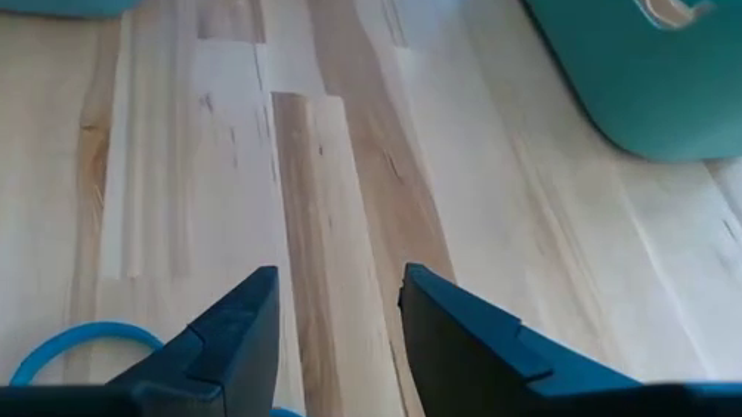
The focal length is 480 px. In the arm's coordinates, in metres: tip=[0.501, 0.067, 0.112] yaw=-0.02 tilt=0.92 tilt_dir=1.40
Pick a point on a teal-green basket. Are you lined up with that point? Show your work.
Teal-green basket: pixel (668, 83)
Going straight down, the gripper lands at: (274, 382)
Error right in the image ~ 0.215 m
Error up in the image ~ 0.160 m
Image right, in the arm's axes = (cos(yaw), sin(yaw)) = (cos(-0.02), sin(-0.02)) = (1.000, -0.020)
Image up, in the arm's axes = (-sin(yaw), cos(yaw)) = (0.020, 1.000)
Move = error right * image right + error up * image up = 0.215 * (1.000, -0.020) + 0.160 * (0.020, 1.000) = (0.218, 0.156) m
Target = tip + move = (0.501, 0.067) + (0.218, 0.156) = (0.719, 0.223) m
Length of the move = sqrt(0.218**2 + 0.156**2) = 0.268 m
Lined up (within 0.02 m)? 0.268 >= 0.02, so no
